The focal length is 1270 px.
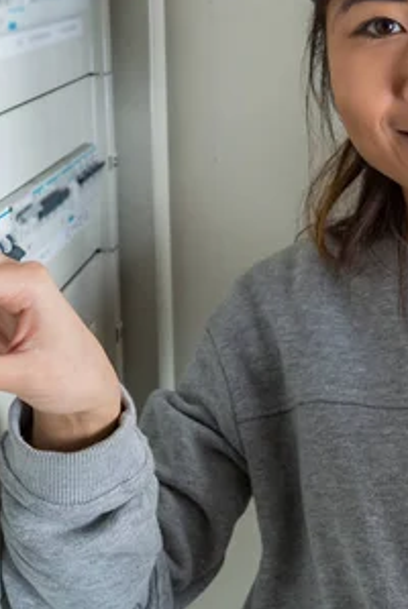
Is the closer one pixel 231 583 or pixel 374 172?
pixel 374 172

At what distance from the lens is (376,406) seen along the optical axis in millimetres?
1035

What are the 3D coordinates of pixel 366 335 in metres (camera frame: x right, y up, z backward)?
(0.13, -0.03, -1.06)

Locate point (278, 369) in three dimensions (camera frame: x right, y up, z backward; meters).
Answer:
(0.06, -0.06, -1.11)

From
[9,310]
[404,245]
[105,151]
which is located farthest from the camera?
[105,151]

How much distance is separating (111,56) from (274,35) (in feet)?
0.54

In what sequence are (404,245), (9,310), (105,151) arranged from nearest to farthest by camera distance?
(9,310) → (404,245) → (105,151)

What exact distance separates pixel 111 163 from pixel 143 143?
40 mm

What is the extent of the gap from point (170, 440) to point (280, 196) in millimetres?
336

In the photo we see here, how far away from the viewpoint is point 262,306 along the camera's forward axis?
1.11 metres

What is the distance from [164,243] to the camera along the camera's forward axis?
4.39 ft

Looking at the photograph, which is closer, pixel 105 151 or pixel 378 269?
pixel 378 269

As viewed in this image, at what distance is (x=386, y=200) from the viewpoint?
1107mm

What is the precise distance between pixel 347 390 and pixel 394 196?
18 centimetres

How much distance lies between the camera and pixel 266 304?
111cm

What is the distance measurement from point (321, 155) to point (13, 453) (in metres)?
0.51

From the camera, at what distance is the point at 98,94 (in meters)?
1.25

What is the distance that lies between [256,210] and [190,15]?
213 millimetres

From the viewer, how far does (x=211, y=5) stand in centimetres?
129

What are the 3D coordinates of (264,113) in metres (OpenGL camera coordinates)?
(0.06, 0.20, -1.30)

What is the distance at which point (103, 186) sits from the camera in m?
1.28

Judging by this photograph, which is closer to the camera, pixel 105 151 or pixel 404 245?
pixel 404 245

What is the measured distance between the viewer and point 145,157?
50.6 inches
